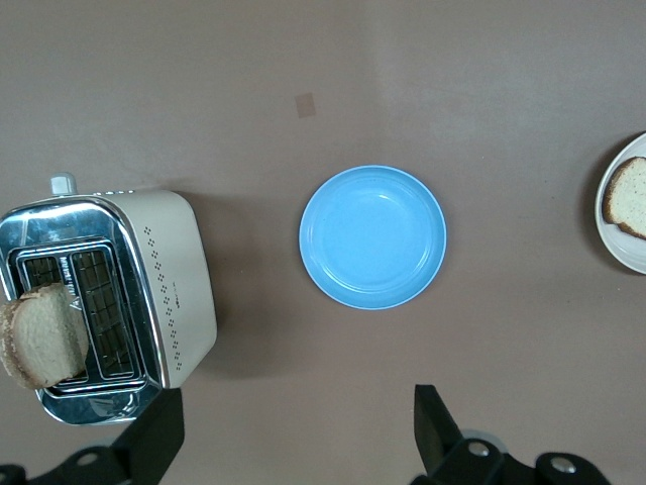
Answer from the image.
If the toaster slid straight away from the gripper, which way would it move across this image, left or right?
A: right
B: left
B
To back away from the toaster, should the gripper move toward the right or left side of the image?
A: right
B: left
A
